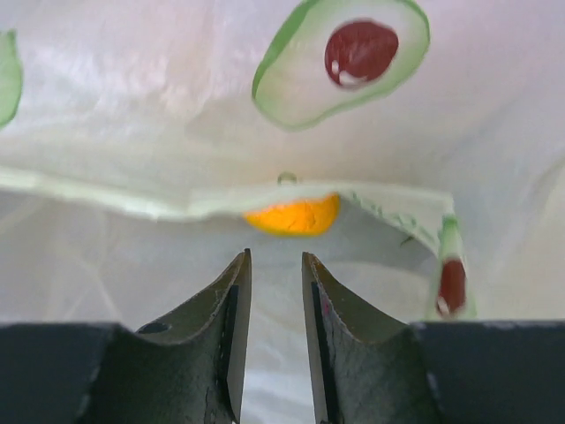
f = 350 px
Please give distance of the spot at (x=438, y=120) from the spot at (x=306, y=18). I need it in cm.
approx. 12.9 centimeters

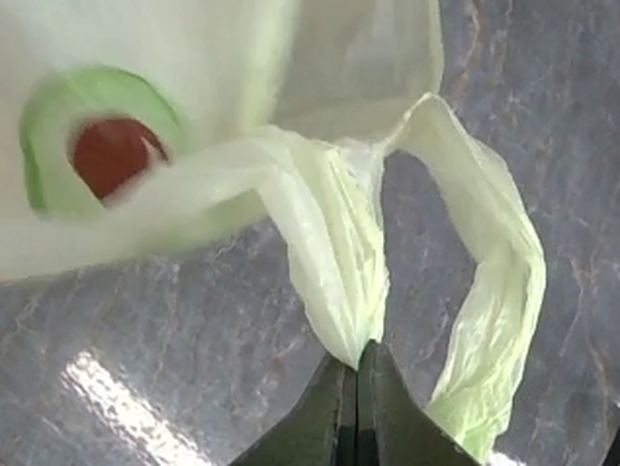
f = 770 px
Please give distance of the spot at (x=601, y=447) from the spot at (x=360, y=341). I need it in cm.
approx. 47.5 centimeters

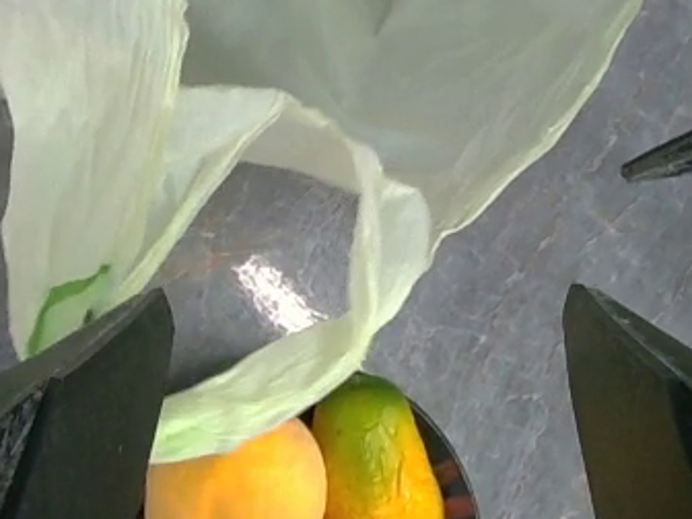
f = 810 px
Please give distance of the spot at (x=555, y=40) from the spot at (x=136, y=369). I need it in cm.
approx. 32.4 centimeters

